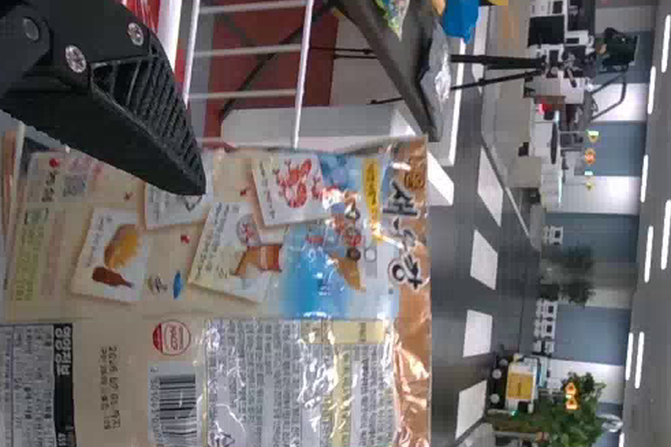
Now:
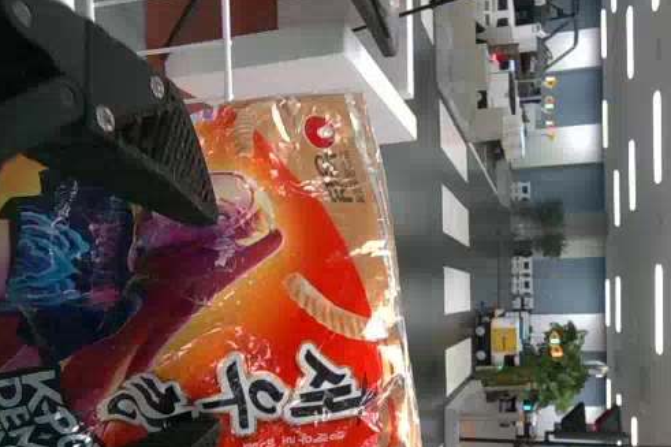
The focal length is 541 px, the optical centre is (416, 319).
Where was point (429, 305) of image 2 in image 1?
[448, 348]
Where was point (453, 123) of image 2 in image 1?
[492, 168]
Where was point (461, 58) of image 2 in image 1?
[507, 109]
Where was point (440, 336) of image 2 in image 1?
[456, 379]
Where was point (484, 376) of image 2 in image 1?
[495, 420]
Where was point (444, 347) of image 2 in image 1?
[459, 390]
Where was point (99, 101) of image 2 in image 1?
on the gripper
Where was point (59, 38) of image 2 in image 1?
on the gripper
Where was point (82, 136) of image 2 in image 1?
on the gripper
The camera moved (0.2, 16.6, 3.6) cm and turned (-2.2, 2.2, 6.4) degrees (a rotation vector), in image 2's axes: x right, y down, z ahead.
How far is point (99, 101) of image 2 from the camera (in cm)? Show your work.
Match in image 1: it moves with the camera, so can't triangulate
Estimated depth: about 10.8 cm
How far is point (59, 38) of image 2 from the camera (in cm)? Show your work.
Match in image 1: it moves with the camera, so can't triangulate
Estimated depth: about 9.8 cm
